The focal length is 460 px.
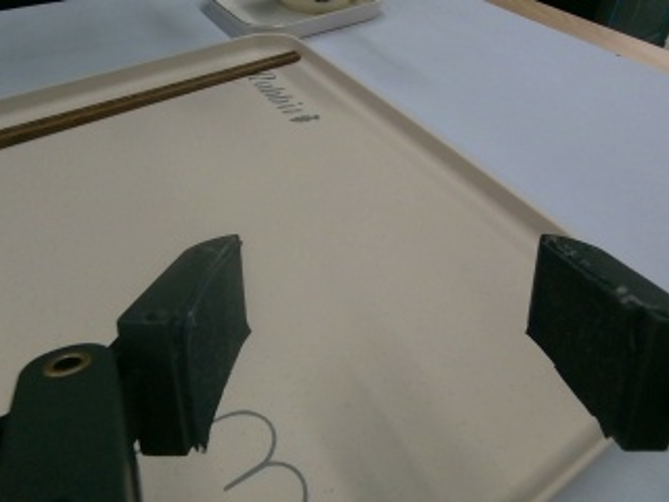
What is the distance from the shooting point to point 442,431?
162 mm

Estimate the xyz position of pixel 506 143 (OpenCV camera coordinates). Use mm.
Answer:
(113, -70, 290)

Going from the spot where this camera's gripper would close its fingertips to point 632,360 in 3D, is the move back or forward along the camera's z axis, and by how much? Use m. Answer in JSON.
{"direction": "back", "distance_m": 0.042}

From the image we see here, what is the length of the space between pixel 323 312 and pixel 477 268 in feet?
0.251

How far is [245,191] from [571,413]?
7.68 inches

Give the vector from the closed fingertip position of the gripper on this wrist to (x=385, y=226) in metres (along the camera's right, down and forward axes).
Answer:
(0.011, -0.019, 0.125)

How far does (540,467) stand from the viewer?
151 mm

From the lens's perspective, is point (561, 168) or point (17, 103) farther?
point (17, 103)

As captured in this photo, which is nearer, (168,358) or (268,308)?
(168,358)

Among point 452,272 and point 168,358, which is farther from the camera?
point 452,272

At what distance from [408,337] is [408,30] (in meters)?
0.338

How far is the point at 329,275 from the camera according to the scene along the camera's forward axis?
21.6cm

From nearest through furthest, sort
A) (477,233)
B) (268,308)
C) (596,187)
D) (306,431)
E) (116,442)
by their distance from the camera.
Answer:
(116,442) → (306,431) → (268,308) → (477,233) → (596,187)

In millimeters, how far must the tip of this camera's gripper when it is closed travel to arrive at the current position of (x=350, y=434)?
80

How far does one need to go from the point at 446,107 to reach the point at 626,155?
0.122m

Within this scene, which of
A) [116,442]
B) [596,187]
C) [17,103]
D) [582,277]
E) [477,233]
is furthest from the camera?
[17,103]

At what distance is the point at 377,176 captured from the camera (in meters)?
0.265

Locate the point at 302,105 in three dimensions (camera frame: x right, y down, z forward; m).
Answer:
(-0.022, -0.103, 0.325)

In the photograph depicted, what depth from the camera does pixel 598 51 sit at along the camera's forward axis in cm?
38.2

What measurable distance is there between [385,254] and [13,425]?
17.9cm

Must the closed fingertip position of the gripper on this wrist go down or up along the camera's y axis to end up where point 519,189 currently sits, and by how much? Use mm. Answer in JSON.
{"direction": "up", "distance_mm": 42}

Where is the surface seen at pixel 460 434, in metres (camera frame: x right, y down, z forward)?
(0.046, 0.066, 0.161)

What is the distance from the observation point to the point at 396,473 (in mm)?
153

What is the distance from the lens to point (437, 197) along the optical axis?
9.84 inches

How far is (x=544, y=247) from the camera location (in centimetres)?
9.3

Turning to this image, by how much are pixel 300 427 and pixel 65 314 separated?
0.396 feet

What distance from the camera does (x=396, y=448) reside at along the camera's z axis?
0.522ft
